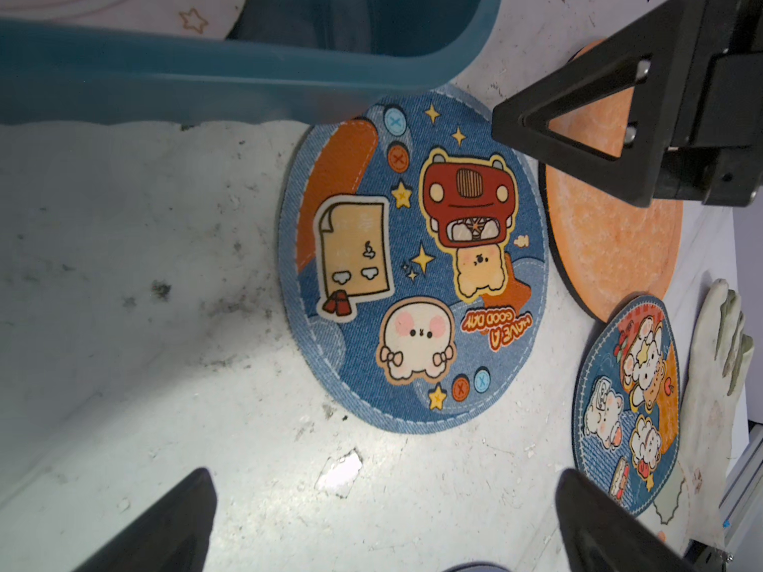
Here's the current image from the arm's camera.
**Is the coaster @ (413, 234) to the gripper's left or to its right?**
The answer is right.

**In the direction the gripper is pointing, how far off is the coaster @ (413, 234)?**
0.111m forward.

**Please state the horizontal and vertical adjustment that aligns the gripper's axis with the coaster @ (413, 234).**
Go 0.011m right and 0.035m up.

